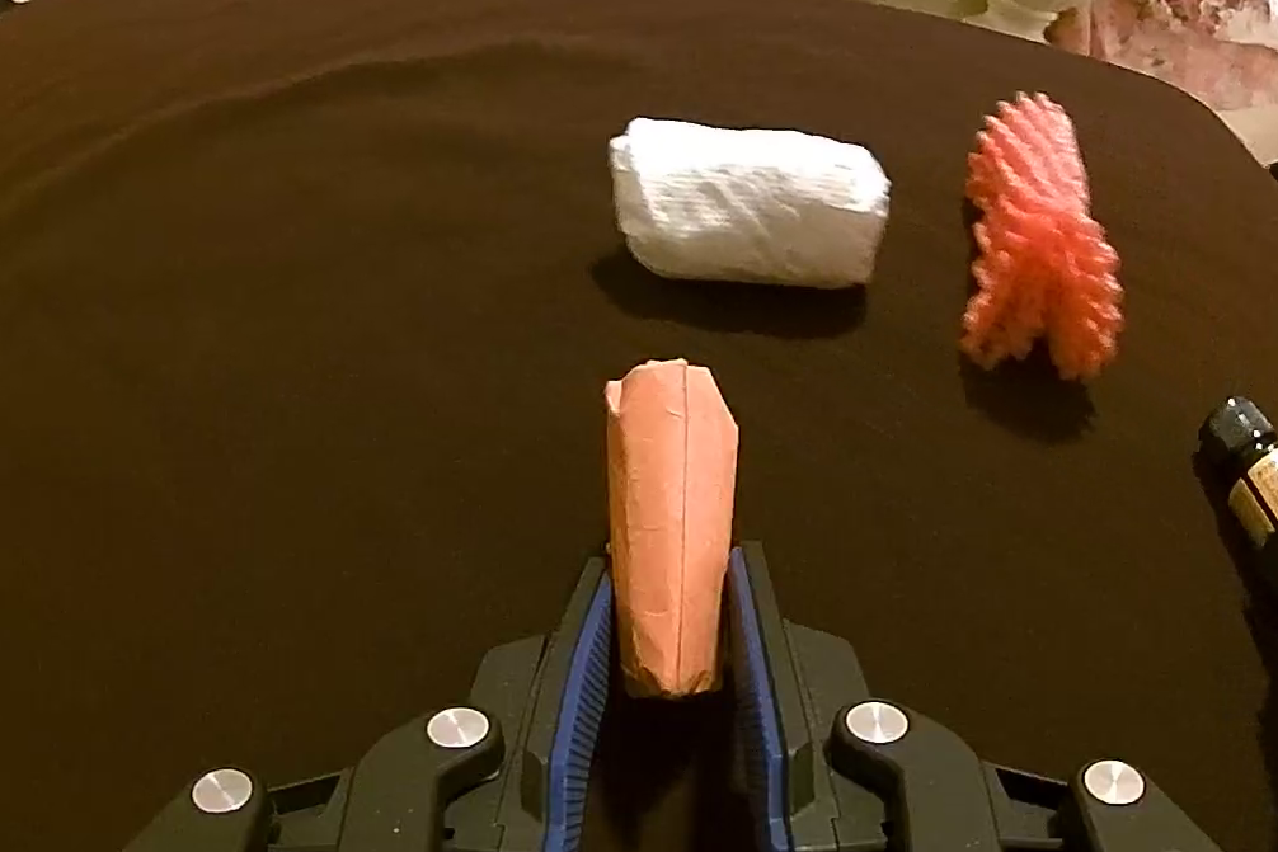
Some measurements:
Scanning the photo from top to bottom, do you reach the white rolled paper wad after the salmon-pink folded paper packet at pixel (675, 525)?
No
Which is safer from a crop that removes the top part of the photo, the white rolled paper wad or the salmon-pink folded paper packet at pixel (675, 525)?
The salmon-pink folded paper packet
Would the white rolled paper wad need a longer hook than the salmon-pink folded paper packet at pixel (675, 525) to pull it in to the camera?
Yes
